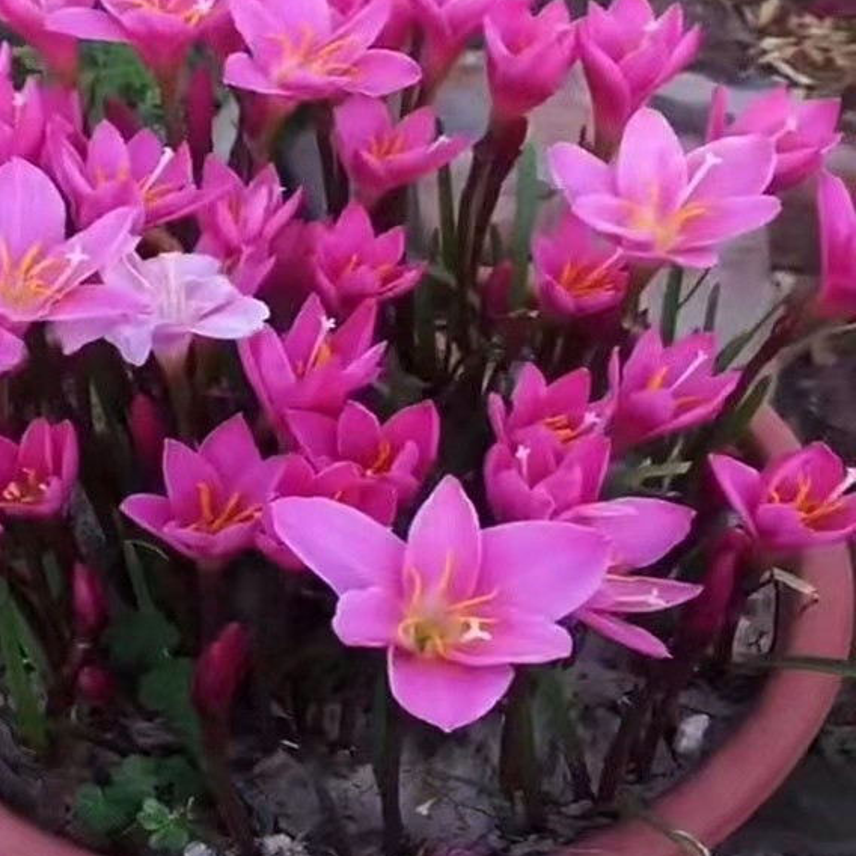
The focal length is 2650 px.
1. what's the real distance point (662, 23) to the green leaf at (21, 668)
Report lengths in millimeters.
299 millimeters
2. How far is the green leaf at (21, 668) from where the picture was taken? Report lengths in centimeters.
86.3 centimeters
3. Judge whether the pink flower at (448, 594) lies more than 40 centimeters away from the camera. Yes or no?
yes
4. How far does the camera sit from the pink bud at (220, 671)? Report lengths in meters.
0.806 meters
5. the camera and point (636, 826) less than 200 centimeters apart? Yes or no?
yes
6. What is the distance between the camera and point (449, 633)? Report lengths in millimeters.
735 millimeters
